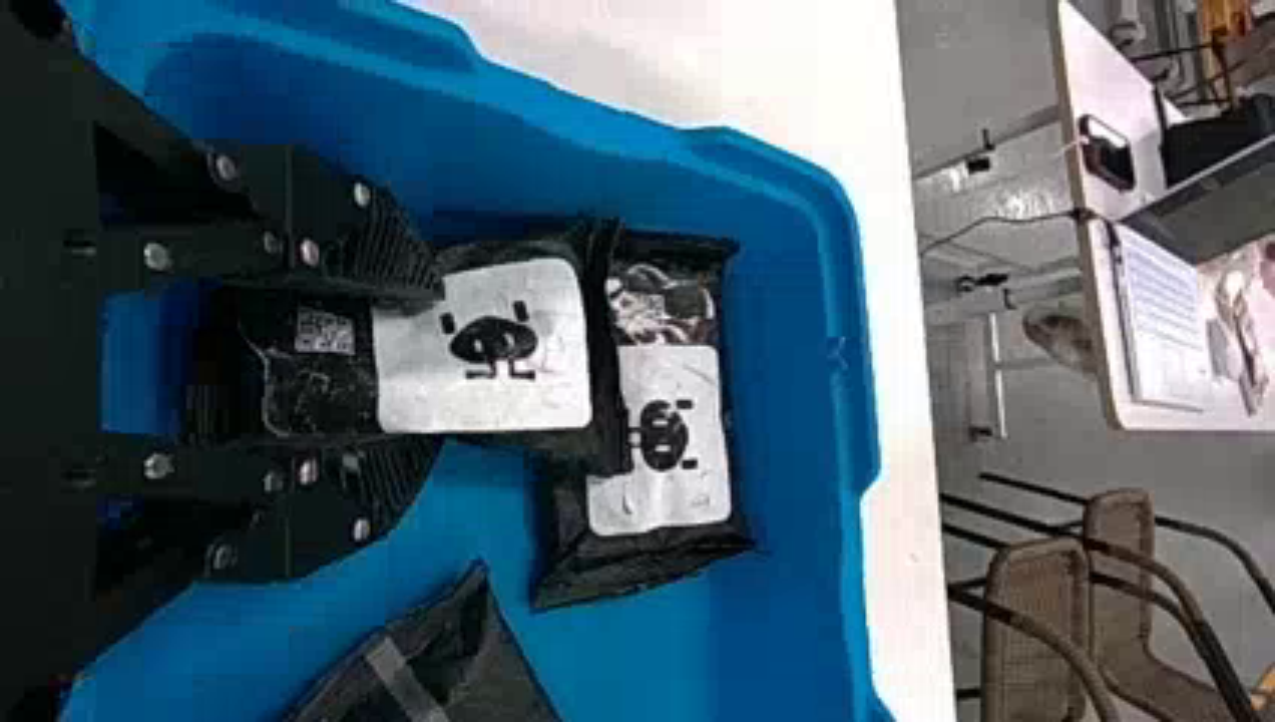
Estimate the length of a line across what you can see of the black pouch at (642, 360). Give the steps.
Physical size ≈ 13.1 cm
Edges: (642, 233), (642, 588)
Apparent size = 588 − 233 = 355 px
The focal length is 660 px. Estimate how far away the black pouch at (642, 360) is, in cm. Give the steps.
Distance = focal length × physical size ÷ apparent size = 660 × 13.1 ÷ 355 = 24.4 cm
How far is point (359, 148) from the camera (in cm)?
17.7
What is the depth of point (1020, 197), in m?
2.447
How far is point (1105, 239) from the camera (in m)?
0.843
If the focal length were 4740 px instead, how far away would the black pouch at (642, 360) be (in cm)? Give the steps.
Distance = focal length × physical size ÷ apparent size = 4740 × 13.1 ÷ 355 = 174.9 cm
